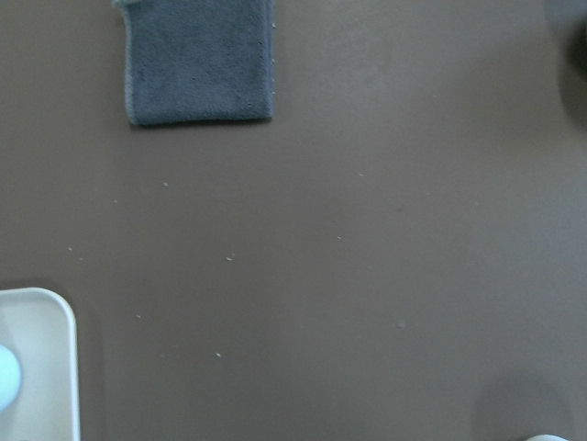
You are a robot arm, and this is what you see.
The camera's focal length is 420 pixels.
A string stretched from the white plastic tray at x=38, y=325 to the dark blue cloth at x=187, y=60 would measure 10.0 in.
